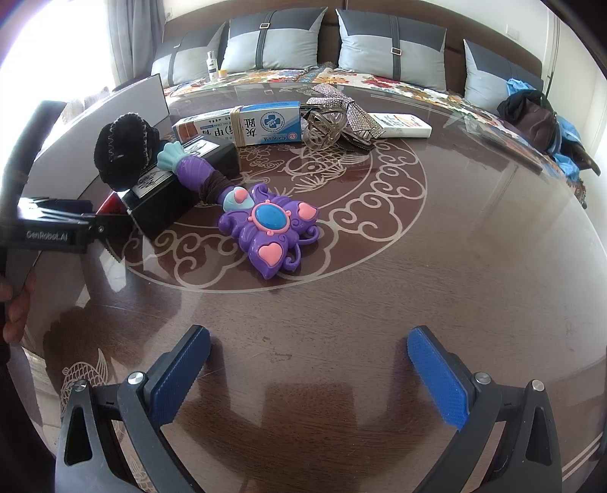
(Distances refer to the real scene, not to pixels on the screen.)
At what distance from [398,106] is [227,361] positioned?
0.44 meters

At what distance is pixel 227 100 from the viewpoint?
0.35 m

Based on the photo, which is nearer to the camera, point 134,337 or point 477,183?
point 134,337

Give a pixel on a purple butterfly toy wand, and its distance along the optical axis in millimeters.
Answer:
(265, 223), 127 millimeters

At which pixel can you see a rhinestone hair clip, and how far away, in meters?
[337,118], 0.190 meters

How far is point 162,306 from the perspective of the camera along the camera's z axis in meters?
0.12

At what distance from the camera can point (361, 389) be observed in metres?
0.10

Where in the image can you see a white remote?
[402,125]

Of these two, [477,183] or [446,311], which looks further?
[477,183]

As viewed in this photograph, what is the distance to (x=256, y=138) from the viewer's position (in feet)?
0.71

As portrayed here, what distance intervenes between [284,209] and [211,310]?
72 mm

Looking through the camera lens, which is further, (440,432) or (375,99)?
(375,99)

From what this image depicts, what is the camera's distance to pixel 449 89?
80.8cm

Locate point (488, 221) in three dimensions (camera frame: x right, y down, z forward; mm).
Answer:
(164, -35, 163)

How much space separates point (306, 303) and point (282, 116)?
180 mm

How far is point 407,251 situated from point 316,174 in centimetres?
10.1

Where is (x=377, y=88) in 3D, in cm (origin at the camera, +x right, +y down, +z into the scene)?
(24.5, -60.4, 63.3)

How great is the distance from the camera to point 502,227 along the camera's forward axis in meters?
0.16

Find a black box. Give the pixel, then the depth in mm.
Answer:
(170, 197), 146 mm

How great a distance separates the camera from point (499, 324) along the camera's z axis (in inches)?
4.33

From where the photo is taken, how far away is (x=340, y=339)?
0.11 m
